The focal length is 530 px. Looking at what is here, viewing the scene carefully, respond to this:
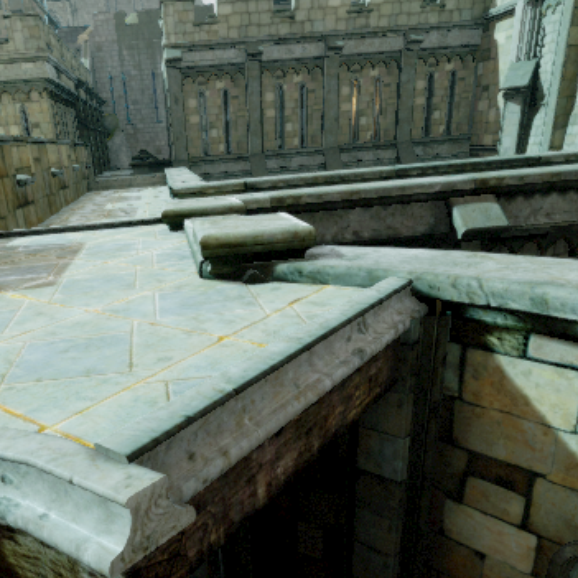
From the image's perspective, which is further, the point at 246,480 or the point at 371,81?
the point at 371,81

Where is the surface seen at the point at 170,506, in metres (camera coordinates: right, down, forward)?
(-0.40, 0.73, 1.64)

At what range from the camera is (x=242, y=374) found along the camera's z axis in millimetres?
2295

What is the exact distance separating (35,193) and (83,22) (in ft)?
222

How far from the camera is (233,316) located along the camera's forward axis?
3.41 meters

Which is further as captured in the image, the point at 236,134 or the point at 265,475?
the point at 236,134

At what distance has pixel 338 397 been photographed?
2937 mm

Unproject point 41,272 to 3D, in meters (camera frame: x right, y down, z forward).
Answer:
(-2.44, -0.16, 4.97)

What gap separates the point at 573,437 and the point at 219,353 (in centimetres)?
231

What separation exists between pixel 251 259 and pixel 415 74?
22440 millimetres

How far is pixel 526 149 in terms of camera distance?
22.8 meters

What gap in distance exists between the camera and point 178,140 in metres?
22.7

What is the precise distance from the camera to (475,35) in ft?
81.2

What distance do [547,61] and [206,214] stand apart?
749 inches

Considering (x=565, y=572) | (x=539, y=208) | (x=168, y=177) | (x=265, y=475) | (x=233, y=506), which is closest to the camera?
(x=233, y=506)

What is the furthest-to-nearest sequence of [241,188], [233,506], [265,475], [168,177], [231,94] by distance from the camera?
[231,94], [168,177], [241,188], [265,475], [233,506]

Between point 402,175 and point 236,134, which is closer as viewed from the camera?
point 402,175

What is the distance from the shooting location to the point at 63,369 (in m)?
2.61

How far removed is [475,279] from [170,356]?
2.02 m

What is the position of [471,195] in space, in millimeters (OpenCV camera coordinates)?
(2777, -1373, 9244)

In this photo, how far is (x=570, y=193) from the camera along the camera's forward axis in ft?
32.0

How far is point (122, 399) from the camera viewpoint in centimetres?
227

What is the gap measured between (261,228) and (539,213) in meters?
6.87
